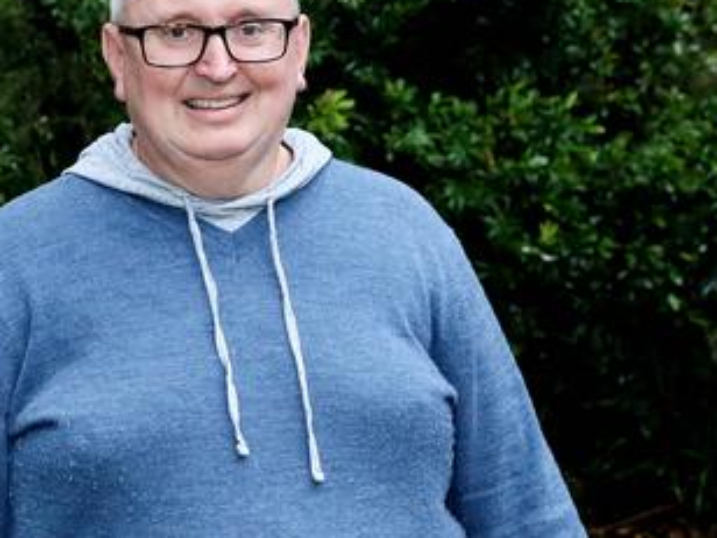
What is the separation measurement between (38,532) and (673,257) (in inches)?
286

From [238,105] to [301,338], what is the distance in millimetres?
301

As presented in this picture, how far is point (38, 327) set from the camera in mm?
2380

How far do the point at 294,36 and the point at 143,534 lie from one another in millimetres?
657

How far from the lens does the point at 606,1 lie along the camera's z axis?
8946mm

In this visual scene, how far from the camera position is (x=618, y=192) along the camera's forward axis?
8.88 m

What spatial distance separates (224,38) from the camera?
2.42 metres

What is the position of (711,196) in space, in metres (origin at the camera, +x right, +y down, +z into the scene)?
(1.62, -0.33, 9.20)

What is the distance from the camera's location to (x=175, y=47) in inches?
95.7

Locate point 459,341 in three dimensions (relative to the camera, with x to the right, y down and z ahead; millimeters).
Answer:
(131, 94, 2581)

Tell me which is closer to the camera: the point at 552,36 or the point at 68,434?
the point at 68,434

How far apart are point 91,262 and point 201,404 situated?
0.77 feet

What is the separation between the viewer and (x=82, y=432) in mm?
2319

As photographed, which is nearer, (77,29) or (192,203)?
(192,203)

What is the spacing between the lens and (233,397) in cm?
236

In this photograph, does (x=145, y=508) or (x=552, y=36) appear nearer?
(x=145, y=508)

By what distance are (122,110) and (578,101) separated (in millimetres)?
2111

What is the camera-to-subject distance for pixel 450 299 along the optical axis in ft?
8.50

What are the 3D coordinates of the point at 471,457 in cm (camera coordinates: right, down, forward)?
(15, 25, 260)

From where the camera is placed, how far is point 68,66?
9373 millimetres

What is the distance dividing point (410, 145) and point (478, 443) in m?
5.73
